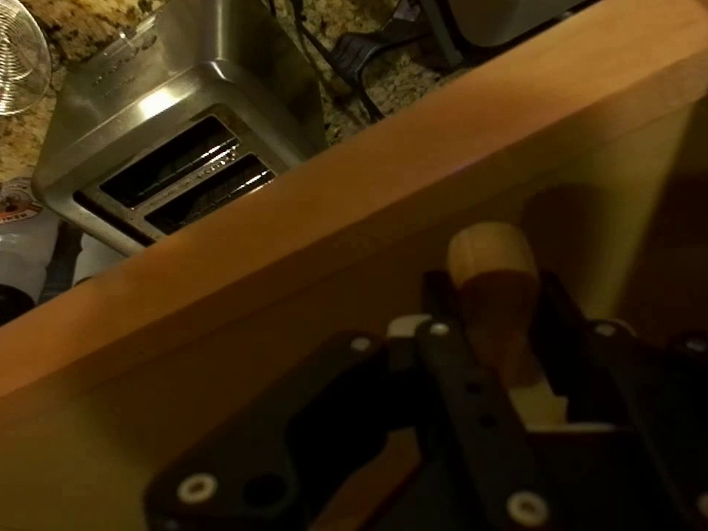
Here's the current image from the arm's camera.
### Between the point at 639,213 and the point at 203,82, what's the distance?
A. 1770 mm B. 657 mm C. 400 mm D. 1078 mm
C

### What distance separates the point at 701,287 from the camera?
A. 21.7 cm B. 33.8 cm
A

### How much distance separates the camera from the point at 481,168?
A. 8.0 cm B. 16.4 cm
B

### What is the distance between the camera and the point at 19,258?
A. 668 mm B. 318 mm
A

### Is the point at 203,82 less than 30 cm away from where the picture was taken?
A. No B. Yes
A

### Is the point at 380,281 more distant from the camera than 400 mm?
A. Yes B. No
B

